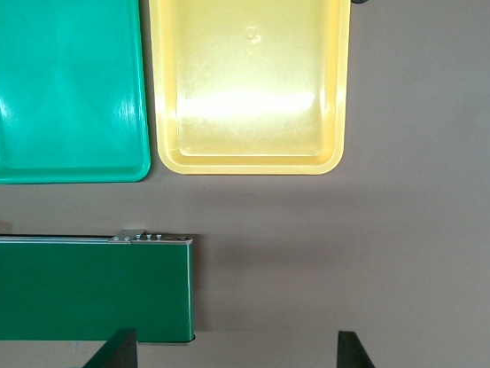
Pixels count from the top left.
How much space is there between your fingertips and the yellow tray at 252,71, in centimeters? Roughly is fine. About 42 centimetres
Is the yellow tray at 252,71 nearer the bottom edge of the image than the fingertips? No
